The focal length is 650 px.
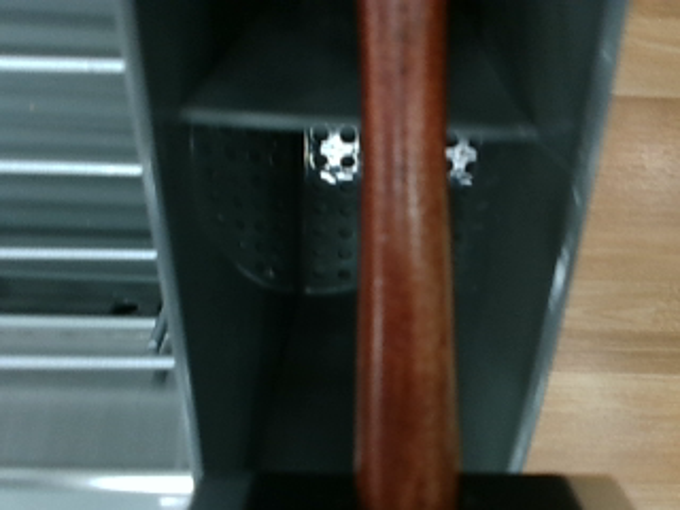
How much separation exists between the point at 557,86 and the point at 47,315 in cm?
19.0

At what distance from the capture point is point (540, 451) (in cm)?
33.9

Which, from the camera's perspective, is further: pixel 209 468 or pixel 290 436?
pixel 290 436

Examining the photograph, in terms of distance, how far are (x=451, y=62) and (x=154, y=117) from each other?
50 millimetres

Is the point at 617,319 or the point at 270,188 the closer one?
the point at 270,188

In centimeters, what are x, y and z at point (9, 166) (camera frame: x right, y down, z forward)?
(-10.1, -2.6, 19.3)

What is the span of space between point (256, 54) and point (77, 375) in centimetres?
12.8

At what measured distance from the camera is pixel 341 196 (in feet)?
0.647

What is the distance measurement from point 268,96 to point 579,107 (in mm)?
41

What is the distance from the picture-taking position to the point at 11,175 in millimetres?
213

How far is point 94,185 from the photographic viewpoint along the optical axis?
0.215 meters

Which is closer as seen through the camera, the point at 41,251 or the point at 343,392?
the point at 343,392

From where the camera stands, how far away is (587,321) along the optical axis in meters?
0.292

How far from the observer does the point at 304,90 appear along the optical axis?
9.4 cm

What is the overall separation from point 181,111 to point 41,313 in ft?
0.529

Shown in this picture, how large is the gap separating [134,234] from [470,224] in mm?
135

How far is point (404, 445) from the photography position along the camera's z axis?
80mm

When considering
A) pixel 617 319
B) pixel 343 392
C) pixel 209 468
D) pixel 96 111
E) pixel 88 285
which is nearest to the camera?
pixel 209 468

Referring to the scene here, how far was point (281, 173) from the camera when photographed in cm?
16.3

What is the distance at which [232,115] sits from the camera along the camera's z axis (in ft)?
0.284

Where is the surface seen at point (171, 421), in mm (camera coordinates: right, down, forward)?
(-49, 46, 178)

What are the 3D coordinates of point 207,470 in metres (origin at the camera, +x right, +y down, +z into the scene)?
(-0.024, 0.037, 0.111)

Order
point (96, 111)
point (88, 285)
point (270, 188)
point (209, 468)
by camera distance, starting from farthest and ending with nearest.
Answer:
point (88, 285) > point (96, 111) > point (270, 188) > point (209, 468)
